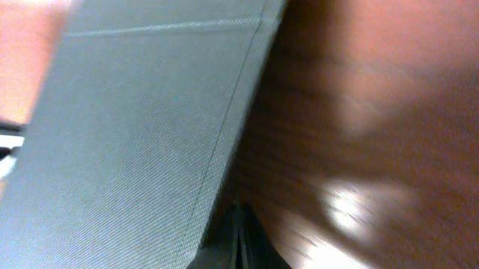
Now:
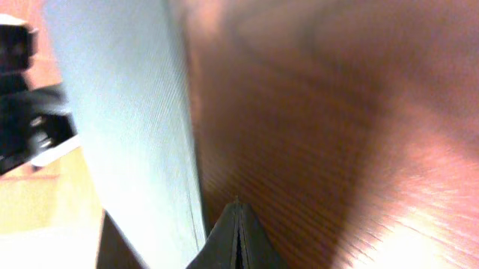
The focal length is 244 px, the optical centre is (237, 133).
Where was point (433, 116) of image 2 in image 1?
[350, 81]
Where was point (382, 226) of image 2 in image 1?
[301, 253]
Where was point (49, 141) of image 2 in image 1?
moved
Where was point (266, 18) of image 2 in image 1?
out of view
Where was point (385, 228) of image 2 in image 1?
[305, 256]
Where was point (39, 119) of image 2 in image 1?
moved
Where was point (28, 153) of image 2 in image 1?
moved
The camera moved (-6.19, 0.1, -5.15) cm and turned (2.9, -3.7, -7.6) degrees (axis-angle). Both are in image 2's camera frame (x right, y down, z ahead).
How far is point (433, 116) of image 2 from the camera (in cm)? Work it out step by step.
Same point in image 1: (350, 81)
Lens distortion: small
With the camera's turn undone = (350, 81) rotated by (-2.9, 3.7, 7.6) degrees = (374, 109)
Shift in x = 374 - 433 = -59 px
Pixels from centre = 374 - 237 = 137 px
Depth = (focal length × move right - pixels from centre × move ahead) / shift = (244 × (-6.19) - 137 × (-5.15)) / (-59) = (-1510.36 - (-705.55)) / (-59) = -804.81 / (-59) = 13.6 cm
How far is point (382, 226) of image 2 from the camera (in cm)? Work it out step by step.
Same point in image 1: (301, 253)
Lens distortion: small
With the camera's turn undone = (301, 253) rotated by (-2.9, 3.7, 7.6) degrees = (302, 280)
Shift in x = 302 - 382 = -80 px
Pixels from centre = 302 - 237 = 65 px
Depth = (focal length × move right - pixels from centre × move ahead) / shift = (244 × (-6.19) - 65 × (-5.15)) / (-80) = (-1510.36 - (-334.75)) / (-80) = -1175.61 / (-80) = 14.7 cm
